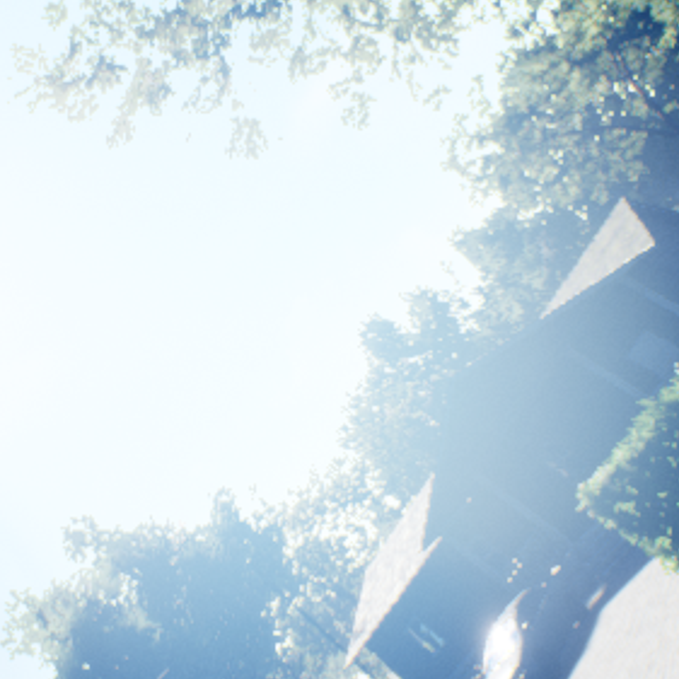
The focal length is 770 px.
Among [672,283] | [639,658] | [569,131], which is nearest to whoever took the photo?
[639,658]

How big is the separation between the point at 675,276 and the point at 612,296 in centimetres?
281

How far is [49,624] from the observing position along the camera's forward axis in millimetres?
73136

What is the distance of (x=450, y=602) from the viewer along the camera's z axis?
32.8m

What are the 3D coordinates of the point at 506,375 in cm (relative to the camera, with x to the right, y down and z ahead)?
(481, 111, 2471)

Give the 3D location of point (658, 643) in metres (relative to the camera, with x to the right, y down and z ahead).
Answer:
(4.99, 4.93, 13.61)

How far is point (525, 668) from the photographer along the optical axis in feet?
62.6

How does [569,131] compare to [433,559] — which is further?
[569,131]

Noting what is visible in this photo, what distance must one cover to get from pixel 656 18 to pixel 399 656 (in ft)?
138

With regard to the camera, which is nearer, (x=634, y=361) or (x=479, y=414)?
(x=479, y=414)

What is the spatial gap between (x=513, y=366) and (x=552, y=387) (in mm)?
5350

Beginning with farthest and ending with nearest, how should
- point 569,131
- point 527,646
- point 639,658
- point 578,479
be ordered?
point 569,131
point 578,479
point 527,646
point 639,658

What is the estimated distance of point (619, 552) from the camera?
957 inches

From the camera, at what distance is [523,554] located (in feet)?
84.1

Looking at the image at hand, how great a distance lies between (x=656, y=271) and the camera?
27134 mm

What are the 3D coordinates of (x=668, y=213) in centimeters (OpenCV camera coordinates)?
(1310, -517, 3472)

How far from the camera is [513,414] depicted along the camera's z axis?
2483cm

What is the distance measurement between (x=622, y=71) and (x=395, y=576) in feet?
187

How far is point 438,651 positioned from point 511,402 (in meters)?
14.1

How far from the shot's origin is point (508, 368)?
24.6 metres

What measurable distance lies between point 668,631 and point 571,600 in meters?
8.95

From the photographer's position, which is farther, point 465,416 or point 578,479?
point 578,479

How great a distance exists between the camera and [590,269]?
101 feet
